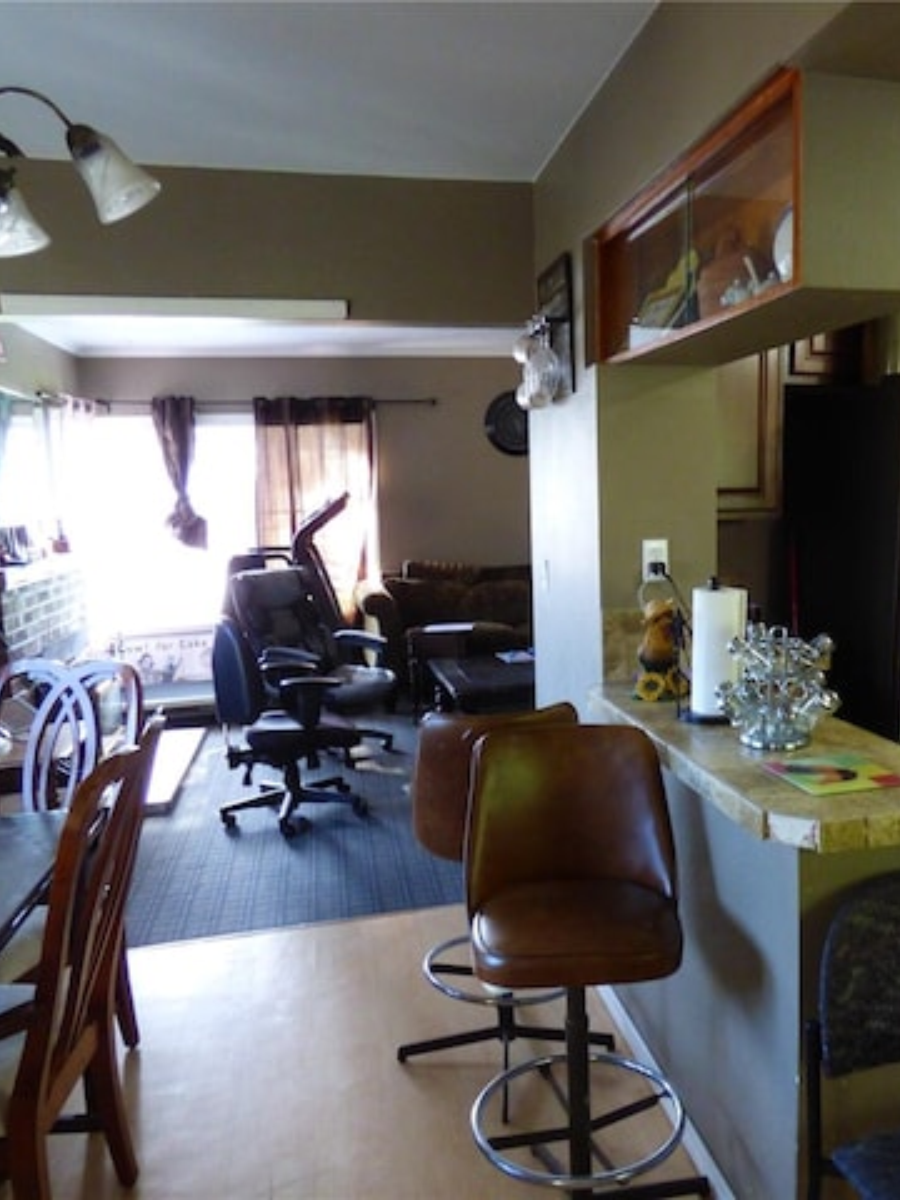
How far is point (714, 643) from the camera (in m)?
2.049
